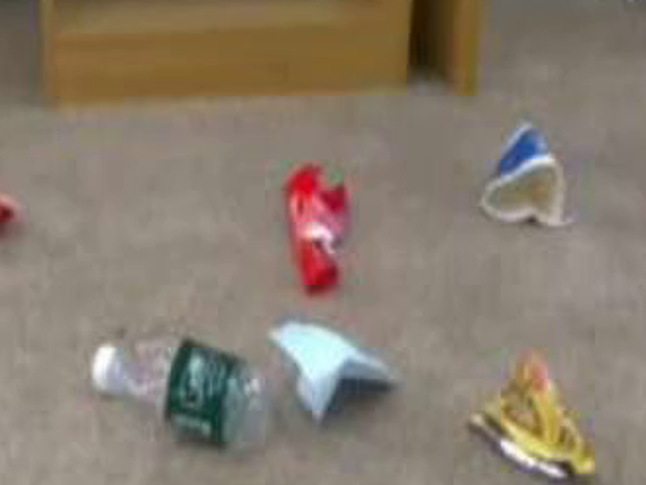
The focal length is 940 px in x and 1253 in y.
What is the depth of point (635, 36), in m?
1.816
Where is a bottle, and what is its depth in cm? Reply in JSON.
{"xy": [209, 393], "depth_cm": 78.3}
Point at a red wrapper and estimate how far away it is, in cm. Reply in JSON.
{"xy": [319, 207], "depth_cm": 110.4}
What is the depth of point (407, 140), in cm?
137.5
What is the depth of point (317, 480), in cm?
77.5
